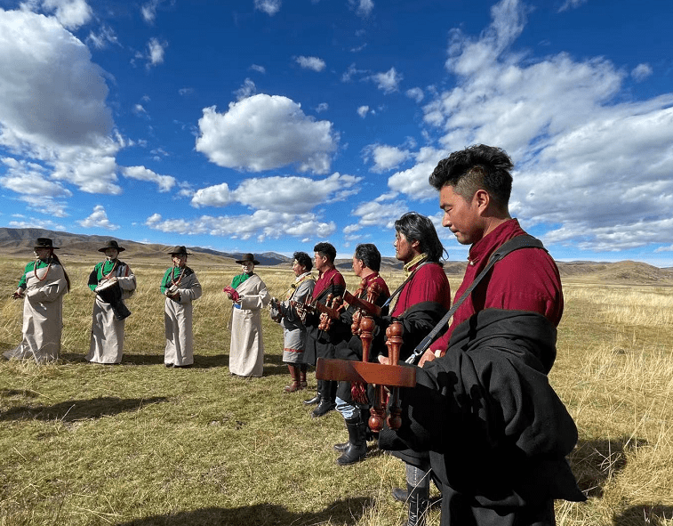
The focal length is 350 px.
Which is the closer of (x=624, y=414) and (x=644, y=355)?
(x=624, y=414)

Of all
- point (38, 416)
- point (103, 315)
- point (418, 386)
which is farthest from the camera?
point (103, 315)

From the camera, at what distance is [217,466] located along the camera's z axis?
384cm

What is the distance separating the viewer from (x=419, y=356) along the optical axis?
5.31 ft

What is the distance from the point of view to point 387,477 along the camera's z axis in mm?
3703

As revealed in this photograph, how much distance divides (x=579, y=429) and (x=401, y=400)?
516 cm

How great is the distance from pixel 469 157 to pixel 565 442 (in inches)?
46.0

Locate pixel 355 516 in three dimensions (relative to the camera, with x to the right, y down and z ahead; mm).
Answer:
(168, 2283, 3113)

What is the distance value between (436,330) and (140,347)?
1021 cm

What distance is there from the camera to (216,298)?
15461 millimetres

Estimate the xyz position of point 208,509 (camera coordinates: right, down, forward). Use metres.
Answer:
(-1.16, 2.23, 3.13)

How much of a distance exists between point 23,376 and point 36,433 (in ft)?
9.41

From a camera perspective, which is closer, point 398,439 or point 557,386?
point 398,439

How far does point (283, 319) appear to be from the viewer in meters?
6.40

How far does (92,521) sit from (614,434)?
19.1ft

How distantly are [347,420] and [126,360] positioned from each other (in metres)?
6.80

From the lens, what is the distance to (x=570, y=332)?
12.3 meters

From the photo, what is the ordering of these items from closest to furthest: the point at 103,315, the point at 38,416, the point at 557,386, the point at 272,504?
1. the point at 272,504
2. the point at 38,416
3. the point at 557,386
4. the point at 103,315

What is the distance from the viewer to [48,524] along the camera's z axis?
284 centimetres

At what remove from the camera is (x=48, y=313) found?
24.7 ft

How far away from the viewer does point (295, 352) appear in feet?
20.9

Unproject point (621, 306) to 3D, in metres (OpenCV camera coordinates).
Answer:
(16.88, 2.58, 20.44)

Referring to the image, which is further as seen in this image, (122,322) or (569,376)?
(122,322)
